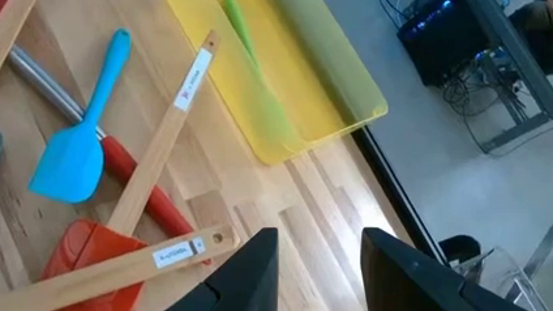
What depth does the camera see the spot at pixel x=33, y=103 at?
about 0.33m
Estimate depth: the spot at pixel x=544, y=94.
about 2.64m
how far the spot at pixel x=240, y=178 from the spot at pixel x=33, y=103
about 0.19m
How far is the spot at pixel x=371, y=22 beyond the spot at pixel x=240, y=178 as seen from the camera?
about 2.42m
